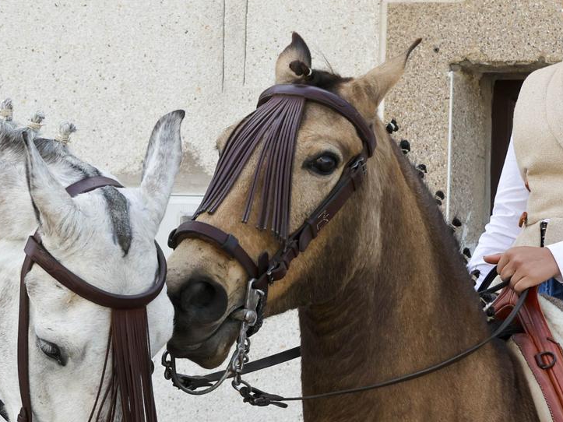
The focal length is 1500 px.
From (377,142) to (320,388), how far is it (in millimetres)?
552

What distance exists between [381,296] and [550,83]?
33.4 inches

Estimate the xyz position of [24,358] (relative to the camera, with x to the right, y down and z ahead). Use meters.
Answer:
(-0.46, 0.26, 2.66)

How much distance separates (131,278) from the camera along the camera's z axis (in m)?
2.68

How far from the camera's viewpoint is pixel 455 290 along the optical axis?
3491 mm

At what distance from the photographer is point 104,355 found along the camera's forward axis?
2.65 metres

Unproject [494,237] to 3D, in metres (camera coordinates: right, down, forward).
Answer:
(0.56, 0.07, 4.07)

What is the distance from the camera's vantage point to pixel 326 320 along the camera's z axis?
326 cm

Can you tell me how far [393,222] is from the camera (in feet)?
10.9

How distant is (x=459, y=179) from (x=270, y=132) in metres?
3.08

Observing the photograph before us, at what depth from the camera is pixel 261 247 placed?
298 cm

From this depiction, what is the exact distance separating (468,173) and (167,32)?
1358 mm

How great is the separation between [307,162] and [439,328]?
0.58 m

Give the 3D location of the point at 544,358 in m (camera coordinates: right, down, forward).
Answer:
(0.60, 0.34, 3.50)

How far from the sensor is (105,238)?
2671 mm

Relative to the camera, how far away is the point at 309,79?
326 cm

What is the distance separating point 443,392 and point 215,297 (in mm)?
708

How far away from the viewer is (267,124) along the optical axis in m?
3.08
